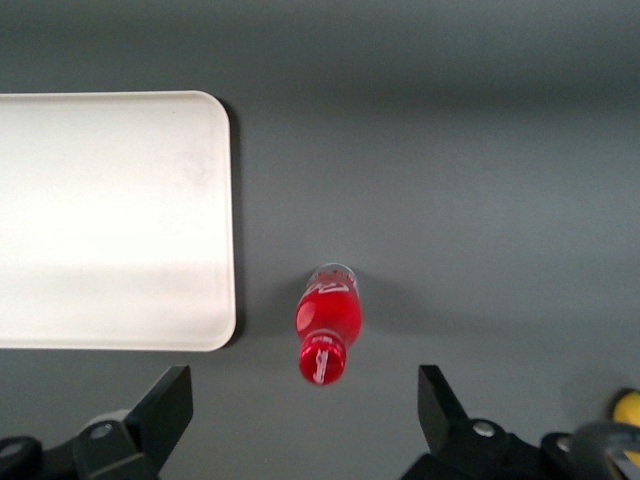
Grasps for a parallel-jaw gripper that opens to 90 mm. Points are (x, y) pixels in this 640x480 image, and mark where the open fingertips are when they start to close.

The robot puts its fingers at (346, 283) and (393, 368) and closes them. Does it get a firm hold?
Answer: No

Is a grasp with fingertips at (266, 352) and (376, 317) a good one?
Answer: Yes

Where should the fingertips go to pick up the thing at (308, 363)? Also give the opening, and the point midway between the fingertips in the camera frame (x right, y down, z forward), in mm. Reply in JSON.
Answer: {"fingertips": [[286, 330], [365, 336]], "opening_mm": 52, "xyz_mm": [1, 61, 252]}

